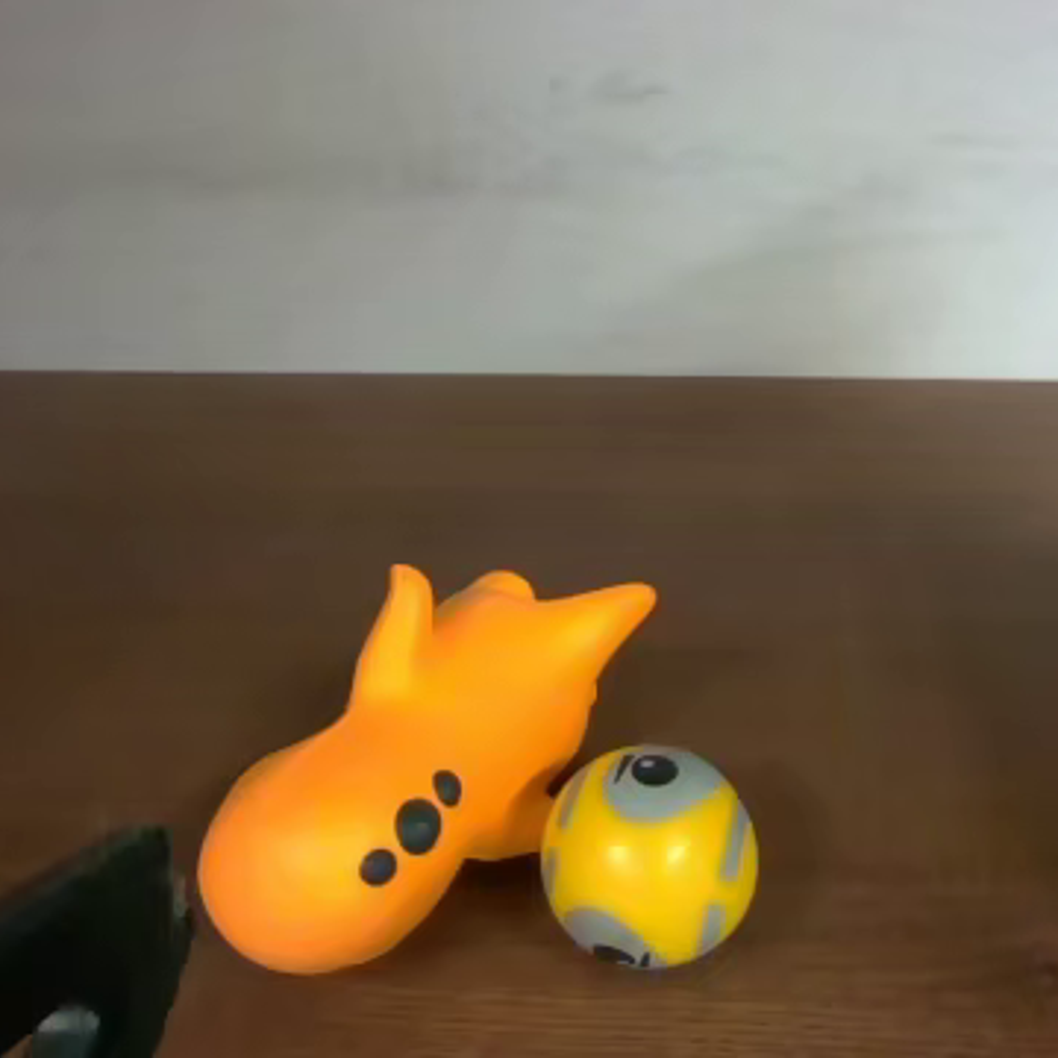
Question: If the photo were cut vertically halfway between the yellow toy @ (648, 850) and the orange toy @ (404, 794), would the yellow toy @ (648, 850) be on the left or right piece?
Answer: Right

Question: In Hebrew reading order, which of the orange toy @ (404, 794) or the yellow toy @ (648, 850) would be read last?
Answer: The orange toy

